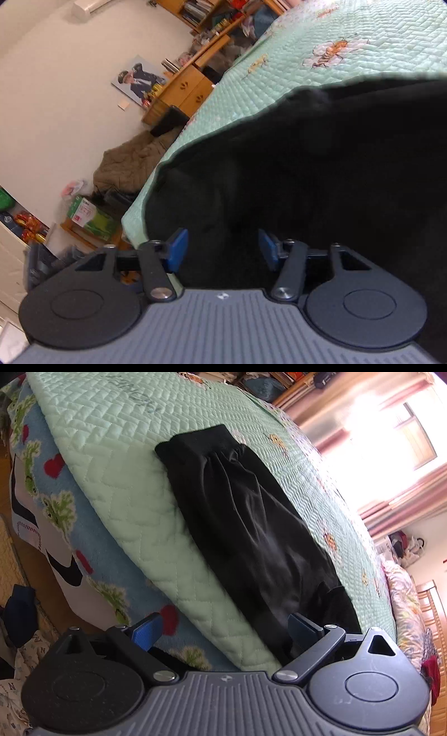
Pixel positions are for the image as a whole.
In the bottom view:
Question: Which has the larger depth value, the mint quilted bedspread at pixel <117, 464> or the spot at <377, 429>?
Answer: Of the mint quilted bedspread at pixel <117, 464> and the spot at <377, 429>, the one with the larger depth is the spot at <377, 429>.

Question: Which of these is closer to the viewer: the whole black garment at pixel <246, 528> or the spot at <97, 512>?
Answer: Of the whole black garment at pixel <246, 528> and the spot at <97, 512>, nearest the camera position is the spot at <97, 512>.

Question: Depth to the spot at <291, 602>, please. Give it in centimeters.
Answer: The spot at <291, 602> appears at a camera distance of 24.7 centimeters.

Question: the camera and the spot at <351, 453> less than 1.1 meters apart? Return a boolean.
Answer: false

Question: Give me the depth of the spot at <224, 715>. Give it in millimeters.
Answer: The camera sees the spot at <224, 715> at a depth of 45 millimeters.

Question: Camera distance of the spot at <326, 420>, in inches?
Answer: Looking through the camera, the spot at <326, 420> is about 66.9 inches away.

